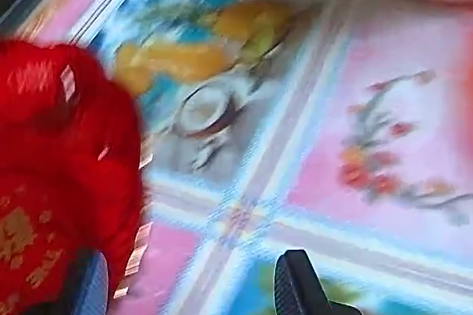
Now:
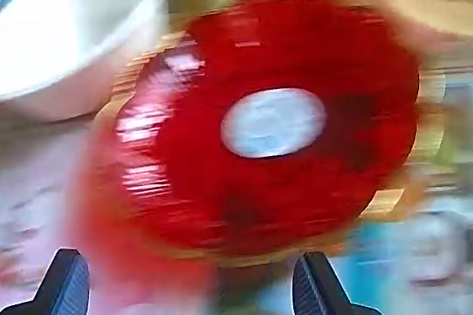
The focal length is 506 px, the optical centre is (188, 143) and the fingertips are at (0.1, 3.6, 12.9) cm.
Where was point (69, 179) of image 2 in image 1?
[451, 73]
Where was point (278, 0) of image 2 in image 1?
out of view
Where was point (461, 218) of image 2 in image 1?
out of view
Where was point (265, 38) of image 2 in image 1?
out of view
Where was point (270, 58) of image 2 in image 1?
out of view
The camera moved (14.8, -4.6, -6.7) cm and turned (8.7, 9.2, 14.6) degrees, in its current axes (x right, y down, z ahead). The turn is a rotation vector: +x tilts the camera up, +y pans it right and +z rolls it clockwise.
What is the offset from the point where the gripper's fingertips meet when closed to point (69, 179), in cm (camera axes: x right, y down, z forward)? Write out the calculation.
In image 1: (451, 73)
Lens distortion: too large to triangulate
Estimated depth ≈ 29.1 cm
Right of the camera ≈ -7.0 cm
Down from the camera ≈ 2.1 cm
Offset = (right, down, depth) - fingertips = (-7.0, 2.1, 29.1) - (0.1, 3.6, 12.9) = (-7.1, -1.5, 16.2) cm
Would closing now pinch that exact spot? no
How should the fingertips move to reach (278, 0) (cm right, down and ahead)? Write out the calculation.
In image 1: out of view, so can't triangulate
Estimated depth ≈ 27.4 cm
Right of the camera ≈ 5.1 cm
Down from the camera ≈ -8.1 cm
Offset = (right, down, depth) - fingertips = (5.1, -8.1, 27.4) - (0.1, 3.6, 12.9) = (5.0, -11.7, 14.5) cm
Would closing now pinch that exact spot? no
